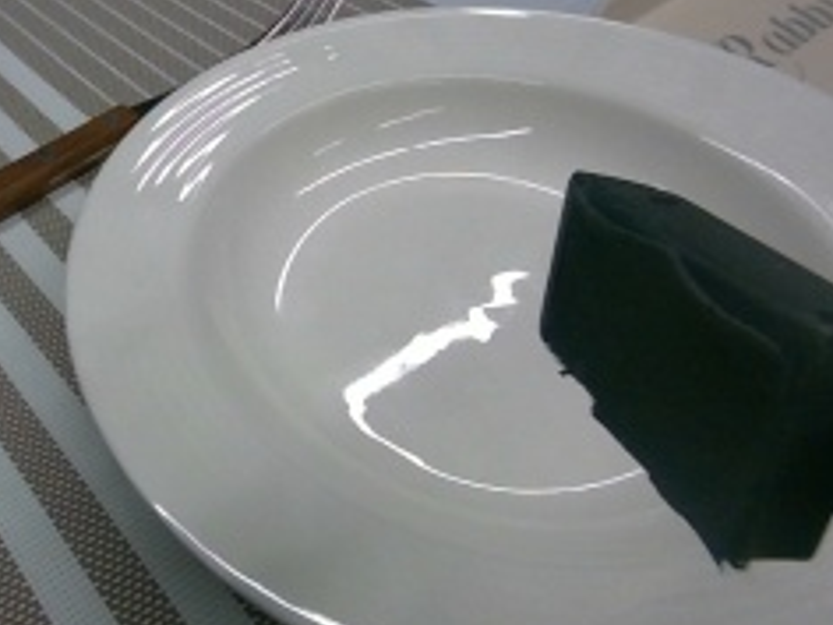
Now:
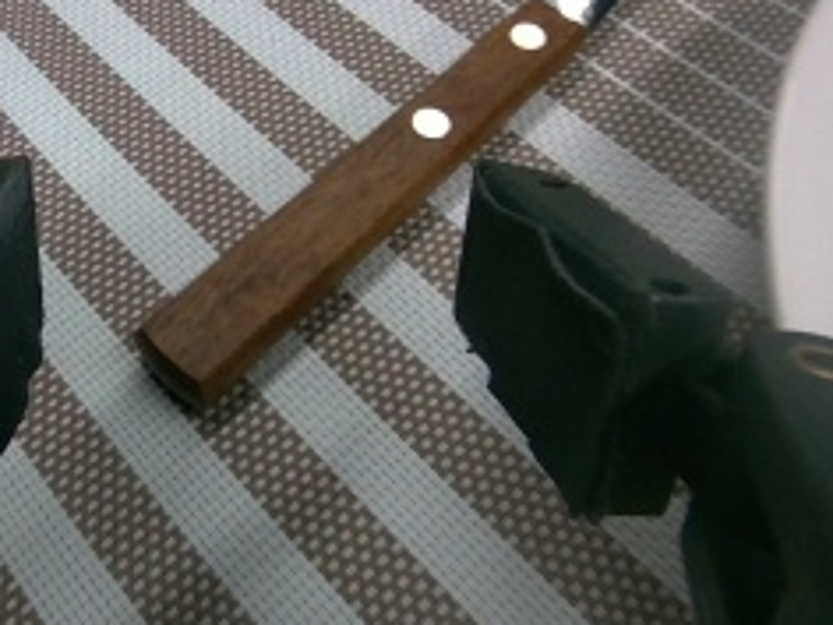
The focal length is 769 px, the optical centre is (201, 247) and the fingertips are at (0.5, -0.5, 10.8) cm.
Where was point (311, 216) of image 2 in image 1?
out of view
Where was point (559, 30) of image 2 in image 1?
[125, 116]
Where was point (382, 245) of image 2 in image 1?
[16, 215]
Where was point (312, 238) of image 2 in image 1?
out of view
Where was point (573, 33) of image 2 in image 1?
[134, 118]
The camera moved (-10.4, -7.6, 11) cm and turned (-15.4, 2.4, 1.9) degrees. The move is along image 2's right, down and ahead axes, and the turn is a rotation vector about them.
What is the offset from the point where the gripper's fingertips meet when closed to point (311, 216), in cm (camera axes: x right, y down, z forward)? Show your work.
Same point in image 1: out of view, so can't triangulate
Depth ≈ 12.3 cm
Right of the camera = (x − centre x) × depth / focal length = (311 − 201) × 12.3 / 769 = 1.8 cm
Down from the camera = (y − centre y) × depth / focal length = (216 − 247) × 12.3 / 769 = -0.5 cm
Offset = (right, down, depth) − fingertips = (1.8, -0.5, 12.3) − (0.5, -0.5, 10.8) = (1.3, 0.0, 1.5) cm
Is that point where the fingertips would close? maybe
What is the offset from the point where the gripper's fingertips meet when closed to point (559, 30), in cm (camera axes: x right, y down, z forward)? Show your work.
Same point in image 1: (125, 116)
Lens distortion: small
Without the rotation = (125, 116) rotated by (15.4, -2.4, -1.9) degrees = (76, -111)
Shift in x = 76 − 559 = -483 px
Pixels from centre = 76 − 201 = -125 px
Depth = (focal length × move right − pixels from centre × move ahead) / shift = (769 × (-10.4) − (-125) × 11) / (-483) = (-7997.6 − (-1375)) / (-483) = -6622.6 / (-483) = 13.7 cm
Right of the camera = (x − centre x) × depth / focal length = (559 − 201) × 13.7 / 769 = 6.4 cm
Down from the camera = (y − centre y) × depth / focal length = (30 − 247) × 13.7 / 769 = -3.9 cm
Offset = (right, down, depth) − fingertips = (6.4, -3.9, 13.7) − (0.5, -0.5, 10.8) = (5.9, -3.4, 2.9) cm
Is that point where the fingertips would close? no
